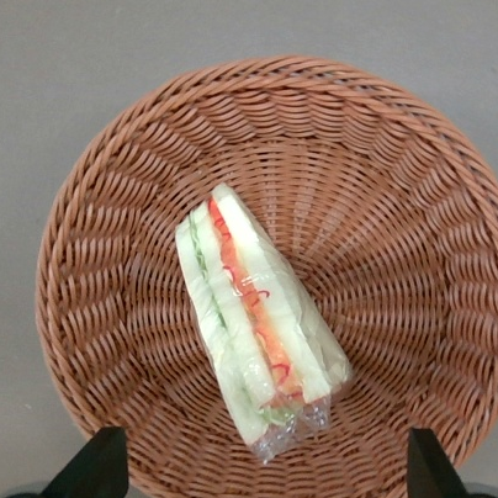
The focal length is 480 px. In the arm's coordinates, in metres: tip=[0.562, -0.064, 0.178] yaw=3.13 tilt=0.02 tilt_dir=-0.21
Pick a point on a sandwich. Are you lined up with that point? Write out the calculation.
Sandwich: at (260, 319)
Going straight down, the gripper lands at: (281, 380)
Error right in the picture ≈ -0.011 m
Error up in the picture ≈ 0.022 m
Picture right, in the arm's axes = (cos(yaw), sin(yaw)) = (cos(3.13), sin(3.13)) = (-1.000, 0.012)
Picture up, in the arm's axes = (-sin(yaw), cos(yaw)) = (-0.012, -1.000)
Move = error right × picture right + error up × picture up = -0.011 × (-1.000, 0.012) + 0.022 × (-0.012, -1.000) = (0.011, -0.022) m
New position = tip + move = (0.562, -0.064) + (0.011, -0.022) = (0.573, -0.086) m
Length of the move = √(0.011² + (-0.022)²) = 0.025 m
Lined up (within 0.02 m)? 0.025 ≥ 0.02, so no
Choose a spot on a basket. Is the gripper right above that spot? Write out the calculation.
Basket: at (427, 202)
Going straight down, the gripper lands at: (281, 380)
Error right in the picture ≈ 0.086 m
Error up in the picture ≈ 0.078 m
Picture right, in the arm's axes = (cos(yaw), sin(yaw)) = (cos(3.13), sin(3.13)) = (-1.000, 0.012)
Picture up, in the arm's axes = (-sin(yaw), cos(yaw)) = (-0.012, -1.000)
Move = error right × picture right + error up × picture up = 0.086 × (-1.000, 0.012) + 0.078 × (-0.012, -1.000) = (-0.087, -0.077) m
New position = tip + move = (0.562, -0.064) + (-0.087, -0.077) = (0.475, -0.141) m
Length of the move = √((-0.087)² + (-0.077)²) = 0.116 m
Lined up (within 0.02 m)? 0.116 ≥ 0.02, so no
